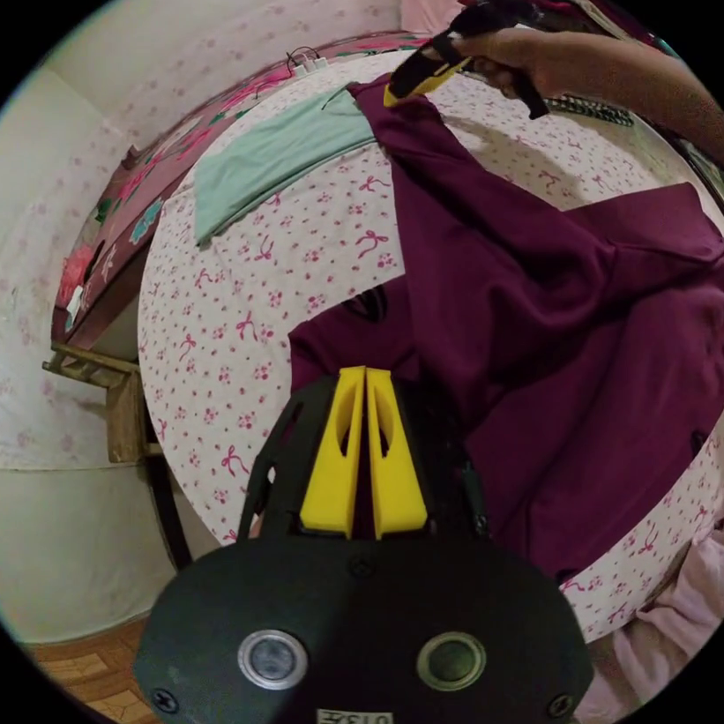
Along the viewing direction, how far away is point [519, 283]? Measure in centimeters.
14.2 cm

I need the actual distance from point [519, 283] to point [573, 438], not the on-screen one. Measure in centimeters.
10.6 cm

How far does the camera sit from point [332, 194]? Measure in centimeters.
22.2 cm

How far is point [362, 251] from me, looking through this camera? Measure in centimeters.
19.7 cm

